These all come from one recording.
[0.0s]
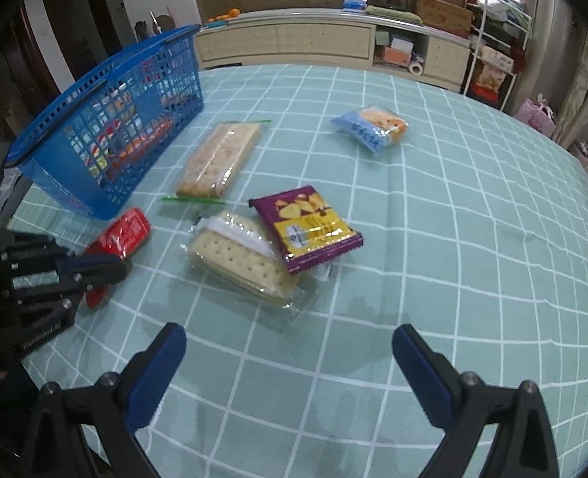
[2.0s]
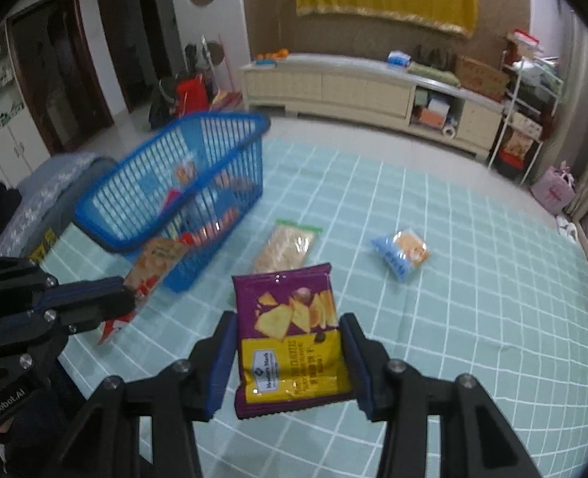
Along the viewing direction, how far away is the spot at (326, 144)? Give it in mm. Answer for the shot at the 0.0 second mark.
From where the picture was taken, the spot at (326, 144) is about 240 mm away.

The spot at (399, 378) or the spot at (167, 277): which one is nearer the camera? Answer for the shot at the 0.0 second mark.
The nearer to the camera, of the spot at (399, 378) and the spot at (167, 277), is the spot at (399, 378).

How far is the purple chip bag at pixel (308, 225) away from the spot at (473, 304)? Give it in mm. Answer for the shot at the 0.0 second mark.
The Euclidean distance from the purple chip bag at pixel (308, 225) to the spot at (473, 304) measures 134 mm.

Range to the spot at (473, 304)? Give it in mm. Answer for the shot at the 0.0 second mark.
The spot at (473, 304) is at a depth of 144 mm.

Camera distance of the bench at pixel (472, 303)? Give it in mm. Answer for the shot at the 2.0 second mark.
Measured from the camera, the bench at pixel (472, 303) is 262 mm away.

